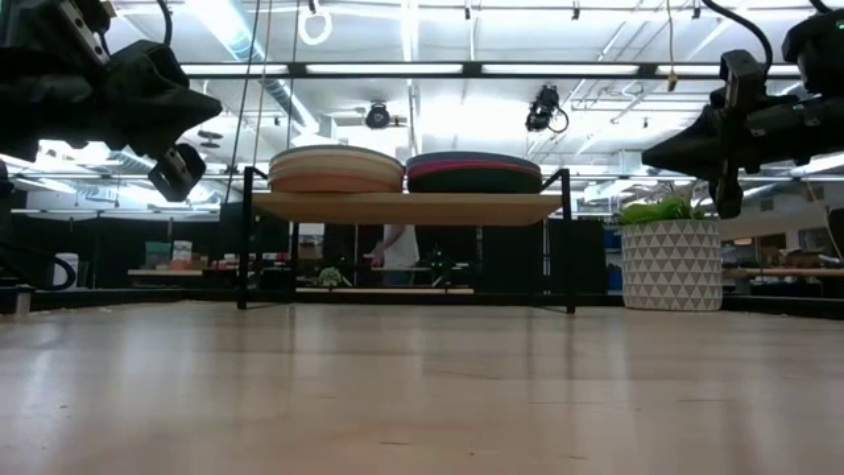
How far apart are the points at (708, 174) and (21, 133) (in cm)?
66.6
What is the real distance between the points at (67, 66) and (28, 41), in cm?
3.2
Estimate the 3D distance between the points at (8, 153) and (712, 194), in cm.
73.9
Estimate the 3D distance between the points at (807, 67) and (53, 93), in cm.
69.3
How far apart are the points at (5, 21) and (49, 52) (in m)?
0.152
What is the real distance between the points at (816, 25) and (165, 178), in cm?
65.2
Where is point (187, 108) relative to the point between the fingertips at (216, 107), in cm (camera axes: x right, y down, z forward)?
-2.0, 0.3, -0.8
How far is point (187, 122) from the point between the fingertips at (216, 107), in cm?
2.7
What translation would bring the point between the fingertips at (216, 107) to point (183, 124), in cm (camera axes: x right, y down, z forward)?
-2.8, 1.4, 0.1
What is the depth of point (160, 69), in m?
0.407
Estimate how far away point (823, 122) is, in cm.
40.2
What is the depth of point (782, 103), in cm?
43.9
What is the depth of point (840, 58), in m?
0.404
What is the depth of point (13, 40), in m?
0.370
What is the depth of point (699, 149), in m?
0.441
